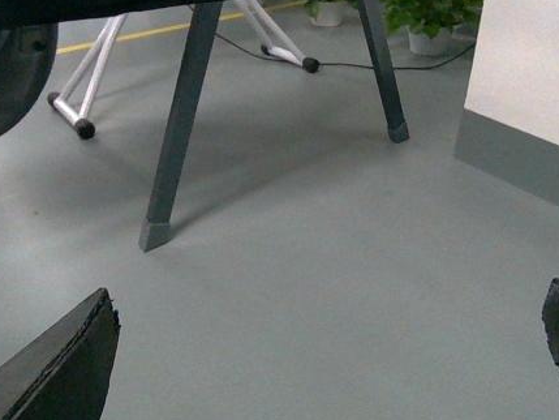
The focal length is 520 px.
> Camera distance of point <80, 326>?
9 cm
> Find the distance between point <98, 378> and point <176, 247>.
89 cm
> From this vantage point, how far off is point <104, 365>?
10 cm
